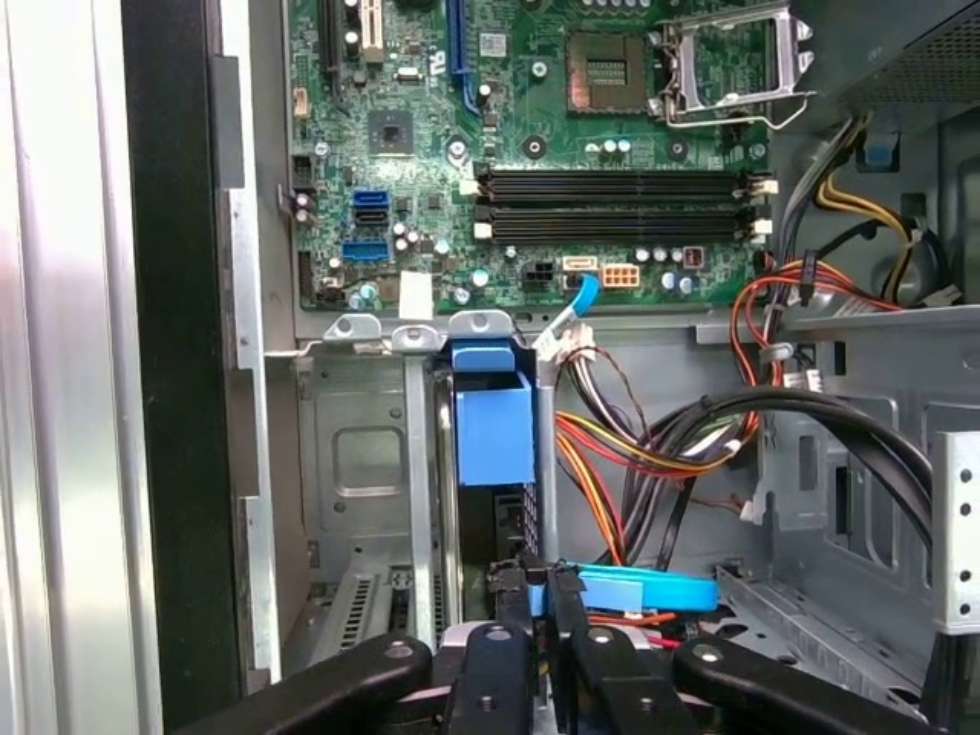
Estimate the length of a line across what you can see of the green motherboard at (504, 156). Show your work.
True span ≈ 23.9 cm
Edges: (293, 156), (766, 156)
Apparent span = 766 - 293 = 473 px
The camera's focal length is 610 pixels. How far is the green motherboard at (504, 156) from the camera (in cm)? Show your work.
Depth = focal length × true span / apparent span = 610 × 23.9 / 473 = 30.8 cm
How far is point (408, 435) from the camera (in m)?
0.17
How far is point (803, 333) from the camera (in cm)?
28.7
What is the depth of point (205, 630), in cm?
14.4
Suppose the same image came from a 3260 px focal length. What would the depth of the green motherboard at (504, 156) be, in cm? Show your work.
Depth = focal length × true span / apparent span = 3260 × 23.9 / 473 = 164.7 cm
